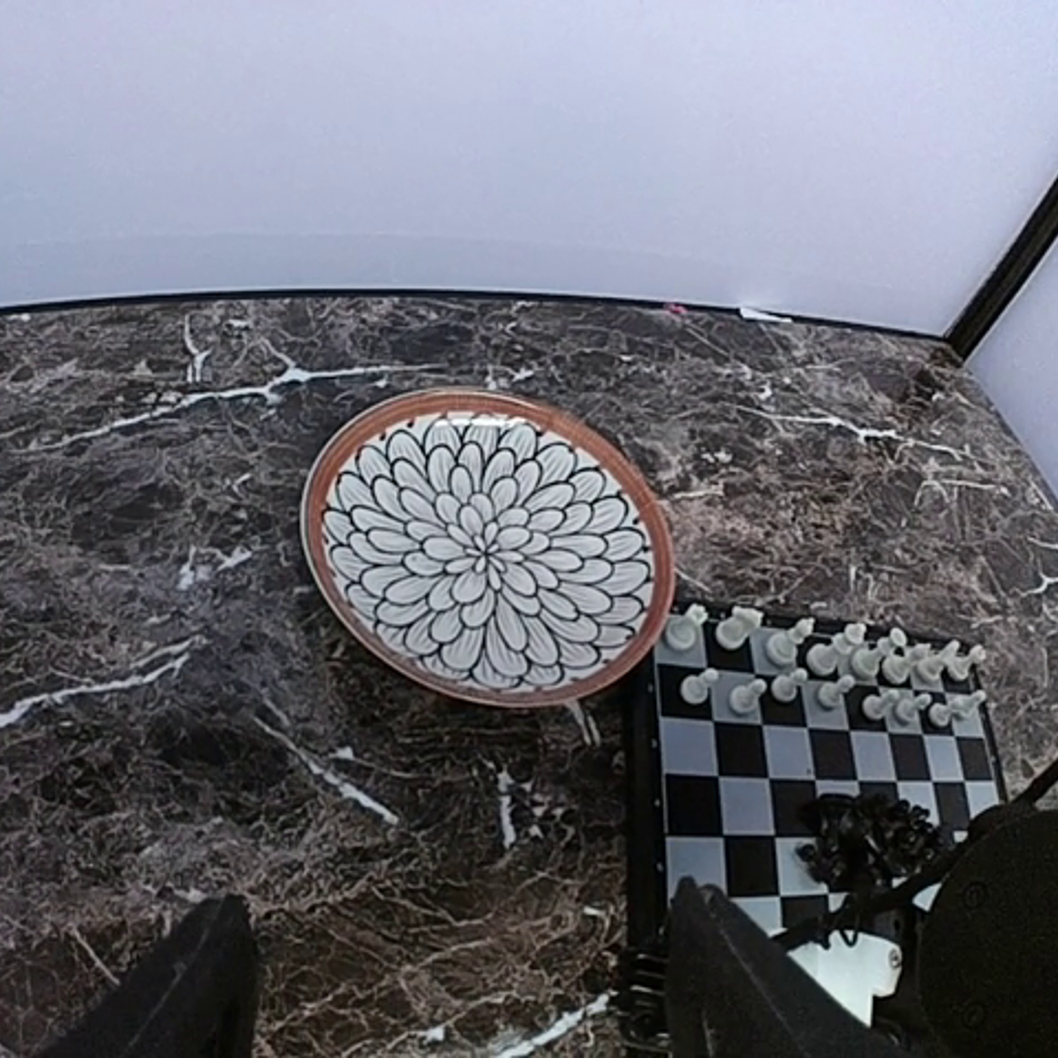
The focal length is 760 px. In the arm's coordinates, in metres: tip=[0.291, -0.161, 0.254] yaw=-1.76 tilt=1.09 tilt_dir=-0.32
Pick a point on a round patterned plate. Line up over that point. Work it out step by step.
Round patterned plate: pixel (486, 538)
Spot straight below the gripper: (333, 997)
Offset right in the picture: about 0.072 m
Offset up in the picture: about 0.245 m
Picture right, in the arm's axes = (cos(yaw), sin(yaw)) = (cos(-1.76), sin(-1.76)) = (-0.188, -0.982)
Picture up, in the arm's axes = (-sin(yaw), cos(yaw)) = (0.982, -0.188)
Move = offset right * picture right + offset up * picture up = 0.072 * (-0.188, -0.982) + 0.245 * (0.982, -0.188) = (0.227, -0.117) m
New position = tip + move = (0.291, -0.161) + (0.227, -0.117) = (0.518, -0.278) m
Distance to move = sqrt(0.227^2 + (-0.117)^2) = 0.255 m
Lined up before moving (within 0.02 m)? 0.255 >= 0.02, so no
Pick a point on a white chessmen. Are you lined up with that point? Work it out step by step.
White chessmen: pixel (695, 684)
Spot straight below the gripper: (333, 997)
Offset right in the picture: about 0.177 m
Offset up in the picture: about 0.151 m
Picture right, in the arm's axes = (cos(yaw), sin(yaw)) = (cos(-1.76), sin(-1.76)) = (-0.188, -0.982)
Picture up, in the arm's axes = (-sin(yaw), cos(yaw)) = (0.982, -0.188)
Move = offset right * picture right + offset up * picture up = 0.177 * (-0.188, -0.982) + 0.151 * (0.982, -0.188) = (0.115, -0.202) m
New position = tip + move = (0.291, -0.161) + (0.115, -0.202) = (0.406, -0.363) m
Distance to move = sqrt(0.115^2 + (-0.202)^2) = 0.232 m
Lined up (within 0.02 m)? 0.232 >= 0.02, so no
